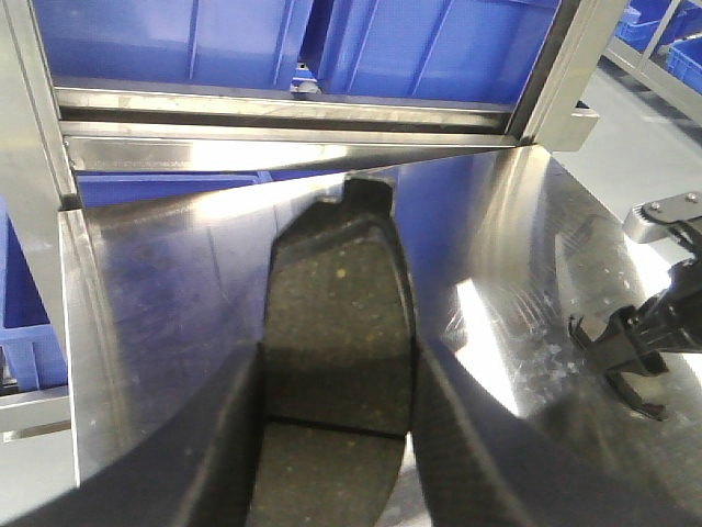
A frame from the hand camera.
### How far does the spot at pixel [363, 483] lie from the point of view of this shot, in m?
0.117 m

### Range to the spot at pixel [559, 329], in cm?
51.2 cm

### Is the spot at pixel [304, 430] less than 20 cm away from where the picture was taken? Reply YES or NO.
YES

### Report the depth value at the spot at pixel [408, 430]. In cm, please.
11.5 cm

